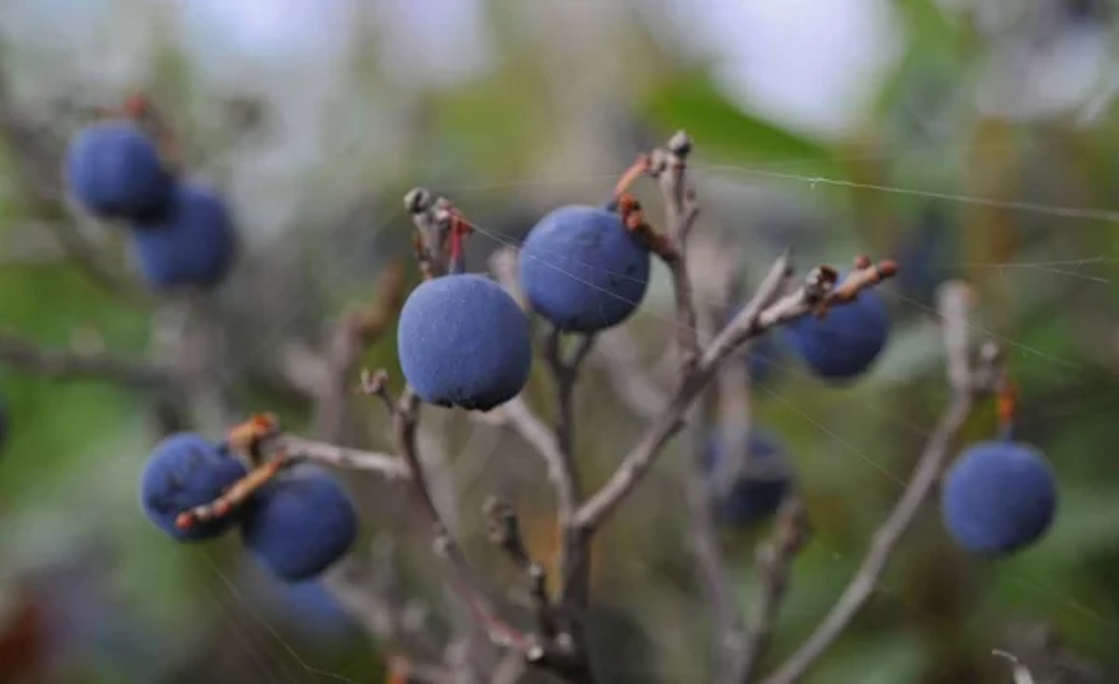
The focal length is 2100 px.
Input: How long does the berry stem at (234,494) measure from end to end?
Output: 0.010 metres
Input: Distance of the thin branch at (715,355) from the lens?
Output: 0.156 metres
Input: Find the distance between the berry stem at (234,494) and the thin branch at (715,355).
Output: 0.039 metres
